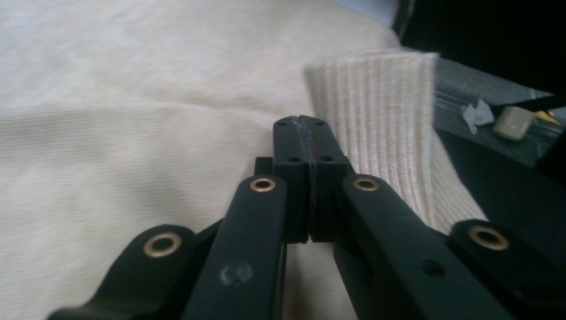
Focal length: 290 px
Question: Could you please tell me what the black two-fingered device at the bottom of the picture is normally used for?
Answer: Gripping and holding objects

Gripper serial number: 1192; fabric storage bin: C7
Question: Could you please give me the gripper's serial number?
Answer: 1192

Question: The cuff near 379,112: less than 260 mm from camera?
Answer: Yes

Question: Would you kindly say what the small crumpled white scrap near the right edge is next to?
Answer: It is next to a small greyish, rounded block-like object.

Question: Estimate how far the cuff near 379,112 lies from the point near 135,100 in the physical scene.
Answer: 117 mm

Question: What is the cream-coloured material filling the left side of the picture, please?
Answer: Fabric

Question: distance from camera to pixel 232,30?
Answer: 177 mm

Question: I want to know how far the point near 135,100 is from the camera.
Answer: 141 mm

